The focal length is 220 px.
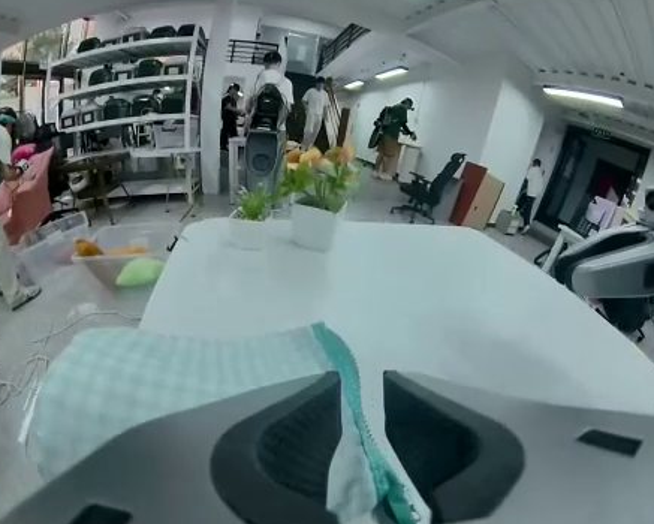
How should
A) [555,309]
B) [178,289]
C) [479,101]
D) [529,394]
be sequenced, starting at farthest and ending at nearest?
[479,101] > [555,309] > [178,289] > [529,394]

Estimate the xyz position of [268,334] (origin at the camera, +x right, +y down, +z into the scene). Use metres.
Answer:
(-0.053, 0.064, 0.197)

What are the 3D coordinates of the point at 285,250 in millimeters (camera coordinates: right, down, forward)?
(-60, -16, 327)

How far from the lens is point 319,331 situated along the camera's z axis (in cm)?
20.7

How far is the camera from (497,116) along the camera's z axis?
2353 mm

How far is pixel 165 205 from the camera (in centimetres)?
237.0

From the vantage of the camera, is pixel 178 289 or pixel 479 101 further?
pixel 479 101

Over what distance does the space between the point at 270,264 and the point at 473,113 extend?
3954 mm

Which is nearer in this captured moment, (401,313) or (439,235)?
(401,313)

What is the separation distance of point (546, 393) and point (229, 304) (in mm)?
336

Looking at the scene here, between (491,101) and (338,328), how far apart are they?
12.844ft

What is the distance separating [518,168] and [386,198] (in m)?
2.446

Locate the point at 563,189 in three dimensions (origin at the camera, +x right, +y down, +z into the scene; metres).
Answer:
(5.147, -1.692, 3.277)

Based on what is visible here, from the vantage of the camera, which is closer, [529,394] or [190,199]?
[529,394]

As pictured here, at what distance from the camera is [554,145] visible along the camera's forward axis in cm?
300.0

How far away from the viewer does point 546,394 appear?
140 millimetres

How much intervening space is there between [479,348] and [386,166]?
14.871 ft

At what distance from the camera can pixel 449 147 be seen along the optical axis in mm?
3141

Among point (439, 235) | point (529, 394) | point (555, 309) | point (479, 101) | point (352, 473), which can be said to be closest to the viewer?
point (352, 473)

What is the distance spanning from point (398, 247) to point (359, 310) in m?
0.193

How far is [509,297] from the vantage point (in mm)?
287

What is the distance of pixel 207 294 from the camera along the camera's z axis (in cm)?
23.0

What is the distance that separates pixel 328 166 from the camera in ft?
0.940
